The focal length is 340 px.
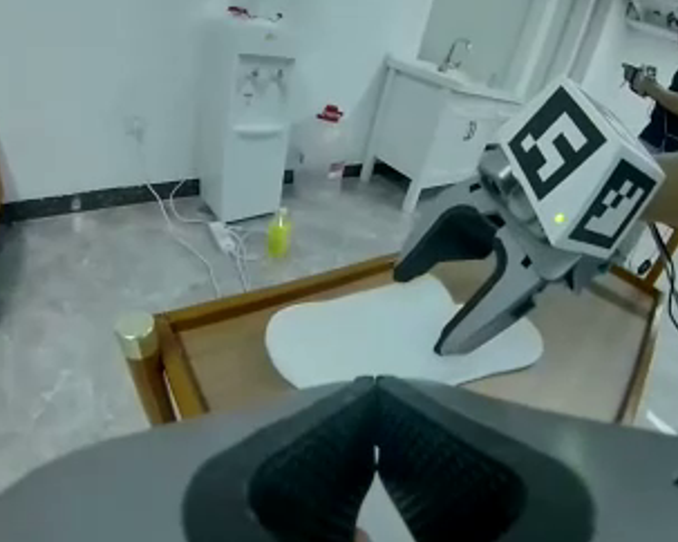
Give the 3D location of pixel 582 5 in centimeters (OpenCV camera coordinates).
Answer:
(272.9, -289.3, 250.5)

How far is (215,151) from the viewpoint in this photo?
1.303 meters

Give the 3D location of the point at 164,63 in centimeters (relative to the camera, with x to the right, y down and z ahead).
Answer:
(-72.1, -80.1, 112.8)

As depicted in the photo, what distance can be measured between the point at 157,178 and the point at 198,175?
18.9 centimetres

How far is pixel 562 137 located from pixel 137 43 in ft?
4.846

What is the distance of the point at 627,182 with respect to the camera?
0.138m

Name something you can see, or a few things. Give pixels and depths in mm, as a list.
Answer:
- tray table (189, 363): 234 mm

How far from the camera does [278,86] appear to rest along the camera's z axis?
1.198 meters

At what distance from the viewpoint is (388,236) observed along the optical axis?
1.698 meters

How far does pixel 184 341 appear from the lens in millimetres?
248

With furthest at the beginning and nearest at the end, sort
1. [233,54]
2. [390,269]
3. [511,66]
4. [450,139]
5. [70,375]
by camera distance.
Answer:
1. [511,66]
2. [450,139]
3. [233,54]
4. [70,375]
5. [390,269]

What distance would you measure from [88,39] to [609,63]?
5992mm

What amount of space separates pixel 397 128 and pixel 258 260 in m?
1.114

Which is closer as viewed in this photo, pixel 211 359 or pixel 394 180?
pixel 211 359

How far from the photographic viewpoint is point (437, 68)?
1.925m

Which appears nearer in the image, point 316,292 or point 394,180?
point 316,292

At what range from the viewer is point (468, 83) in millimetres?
1494

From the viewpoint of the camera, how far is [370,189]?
2.060 metres
